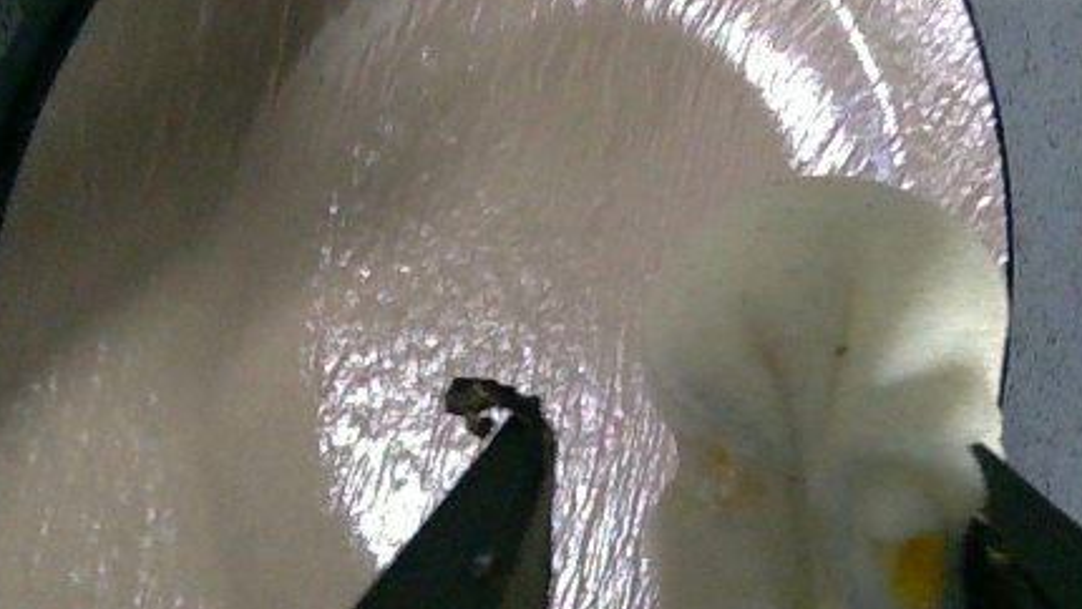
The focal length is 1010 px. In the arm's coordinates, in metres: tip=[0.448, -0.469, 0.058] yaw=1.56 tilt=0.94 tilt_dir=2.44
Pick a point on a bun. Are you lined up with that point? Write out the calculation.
Bun: pixel (821, 486)
Going straight down, the gripper lands at: (707, 432)
Gap right in the image ≈ -0.003 m
Gap up in the image ≈ -0.004 m
Image right, in the arm's axes = (cos(yaw), sin(yaw)) = (cos(1.56), sin(1.56)) = (0.011, 1.000)
Image up, in the arm's axes = (-sin(yaw), cos(yaw)) = (-1.000, 0.011)
Move = gap right × image right + gap up × image up = -0.003 × (0.011, 1.000) + (-0.004) × (-1.000, 0.011) = (0.004, -0.003) m
New position = tip + move = (0.448, -0.469) + (0.004, -0.003) = (0.452, -0.472) m
Length of the move = √(0.004² + (-0.003)²) = 0.005 m
Lined up (within 0.02 m)? 0.005 < 0.02, so yes
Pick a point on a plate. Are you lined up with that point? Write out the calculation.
Plate: pixel (320, 232)
Going straight down, the gripper lands at: (707, 432)
Gap right in the image ≈ -0.010 m
Gap up in the image ≈ 0.025 m
Image right, in the arm's axes = (cos(yaw), sin(yaw)) = (cos(1.56), sin(1.56)) = (0.011, 1.000)
Image up, in the arm's axes = (-sin(yaw), cos(yaw)) = (-1.000, 0.011)
Move = gap right × image right + gap up × image up = -0.010 × (0.011, 1.000) + 0.025 × (-1.000, 0.011) = (-0.025, -0.010) m
New position = tip + move = (0.448, -0.469) + (-0.025, -0.010) = (0.423, -0.479) m
Length of the move = √((-0.025)² + (-0.010)²) = 0.027 m
Lined up (within 0.02 m)? 0.027 ≥ 0.02, so no
